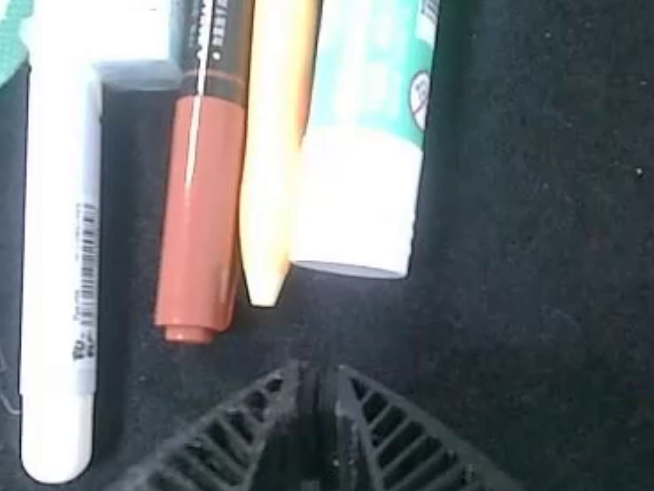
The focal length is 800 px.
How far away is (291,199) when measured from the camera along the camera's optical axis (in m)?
0.135

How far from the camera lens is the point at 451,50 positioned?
14.7 centimetres

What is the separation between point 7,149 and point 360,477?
93 millimetres

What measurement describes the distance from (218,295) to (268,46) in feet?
0.140

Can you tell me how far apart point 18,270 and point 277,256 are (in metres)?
0.051

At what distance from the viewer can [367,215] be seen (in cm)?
12.6

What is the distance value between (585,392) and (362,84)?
0.064 metres

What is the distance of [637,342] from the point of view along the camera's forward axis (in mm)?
135

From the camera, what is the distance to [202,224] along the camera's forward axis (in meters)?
0.136

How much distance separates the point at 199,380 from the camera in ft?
0.473

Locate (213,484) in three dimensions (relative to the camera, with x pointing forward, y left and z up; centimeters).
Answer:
(10.1, 1.4, -3.0)

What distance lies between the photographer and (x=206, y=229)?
13.6 centimetres

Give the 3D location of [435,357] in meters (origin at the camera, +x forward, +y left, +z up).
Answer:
(0.139, -0.019, -0.020)

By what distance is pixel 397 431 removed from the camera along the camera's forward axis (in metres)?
0.110

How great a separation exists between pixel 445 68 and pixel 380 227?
0.039m

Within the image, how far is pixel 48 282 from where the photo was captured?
141mm

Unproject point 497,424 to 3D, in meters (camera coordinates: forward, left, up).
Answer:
(0.136, -0.029, -0.031)
